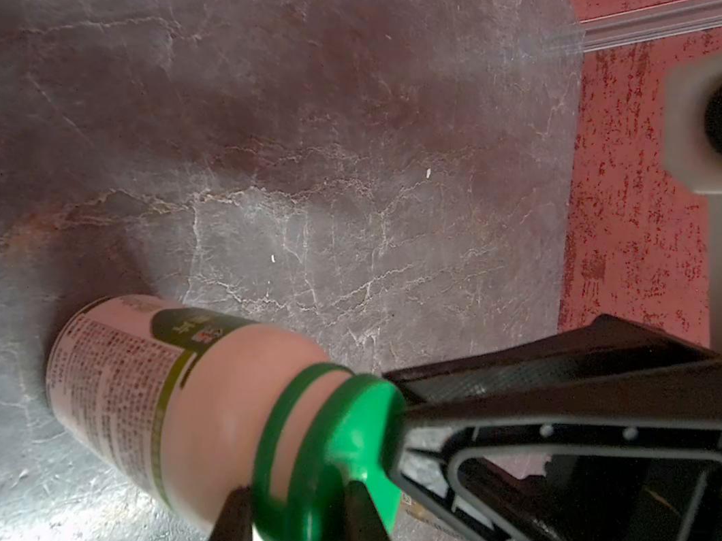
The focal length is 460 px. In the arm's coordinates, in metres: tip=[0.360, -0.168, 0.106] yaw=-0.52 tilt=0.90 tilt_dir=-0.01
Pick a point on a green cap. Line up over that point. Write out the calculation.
Green cap: at (349, 437)
Spot straight below the gripper: (293, 515)
Gap right in the image: about 0.007 m
Gap up in the image: about 0.016 m
Image right, in the arm's axes = (cos(yaw), sin(yaw)) = (cos(-0.52), sin(-0.52)) = (0.868, -0.497)
Image up, in the arm's axes = (-sin(yaw), cos(yaw)) = (0.497, 0.868)
Move = gap right * image right + gap up * image up = 0.007 * (0.868, -0.497) + 0.016 * (0.497, 0.868) = (0.014, 0.010) m
Goal = tip + move = (0.360, -0.168) + (0.014, 0.010) = (0.374, -0.158) m
Length of the move = sqrt(0.014^2 + 0.010^2) = 0.017 m
Lined up to begin with (within 0.02 m)? 0.017 < 0.02, so yes
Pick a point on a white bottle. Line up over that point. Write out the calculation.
White bottle: at (208, 400)
Spot straight below the gripper: (293, 515)
Gap right in the image: about -0.005 m
Gap up in the image: about 0.018 m
Image right, in the arm's axes = (cos(yaw), sin(yaw)) = (cos(-0.52), sin(-0.52)) = (0.868, -0.497)
Image up, in the arm's axes = (-sin(yaw), cos(yaw)) = (0.497, 0.868)
Move = gap right * image right + gap up * image up = -0.005 * (0.868, -0.497) + 0.018 * (0.497, 0.868) = (0.005, 0.018) m
Goal = tip + move = (0.360, -0.168) + (0.005, 0.018) = (0.365, -0.150) m
Length of the move = sqrt(0.005^2 + 0.018^2) = 0.019 m
Lined up to begin with (within 0.02 m)? 0.019 < 0.02, so yes
